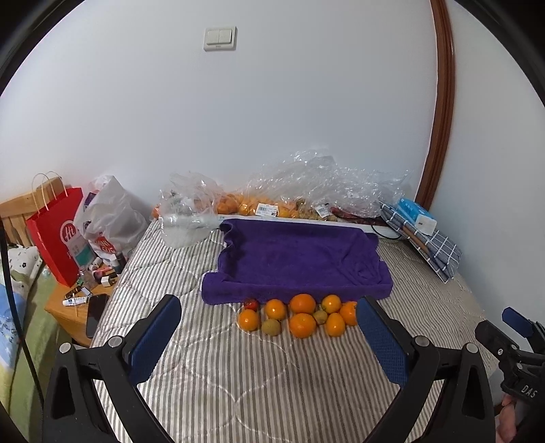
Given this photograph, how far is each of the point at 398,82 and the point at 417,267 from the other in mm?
602

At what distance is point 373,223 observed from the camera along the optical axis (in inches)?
22.37

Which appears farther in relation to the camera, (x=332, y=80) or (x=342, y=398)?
(x=332, y=80)

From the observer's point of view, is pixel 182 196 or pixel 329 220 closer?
pixel 182 196

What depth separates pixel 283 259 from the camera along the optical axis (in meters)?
0.440

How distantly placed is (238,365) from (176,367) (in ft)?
0.292

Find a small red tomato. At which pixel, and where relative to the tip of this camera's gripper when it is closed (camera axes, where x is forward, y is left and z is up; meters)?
(249,303), offset (0.193, 0.031, -0.074)

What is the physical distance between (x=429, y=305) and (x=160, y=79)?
2.962 ft

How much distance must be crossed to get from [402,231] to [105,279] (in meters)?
0.911

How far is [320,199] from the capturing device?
577 millimetres

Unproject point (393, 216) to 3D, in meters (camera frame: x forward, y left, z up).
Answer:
(0.525, -0.356, 0.055)

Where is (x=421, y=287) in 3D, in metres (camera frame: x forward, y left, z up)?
(0.393, -0.365, -0.122)

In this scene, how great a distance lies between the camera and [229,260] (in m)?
0.390

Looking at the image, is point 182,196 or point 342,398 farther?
point 182,196

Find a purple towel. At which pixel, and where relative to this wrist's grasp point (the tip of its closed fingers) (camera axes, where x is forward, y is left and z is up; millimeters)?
(297,258), offset (316, -60, -14)

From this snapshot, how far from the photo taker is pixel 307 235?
0.509 m

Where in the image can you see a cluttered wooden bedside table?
(67, 313)

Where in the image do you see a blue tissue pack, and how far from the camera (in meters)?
(416, 216), 0.518 meters

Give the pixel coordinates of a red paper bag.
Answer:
(57, 234)

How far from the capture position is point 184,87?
0.444 m

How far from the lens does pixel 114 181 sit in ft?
1.473

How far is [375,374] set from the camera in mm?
236
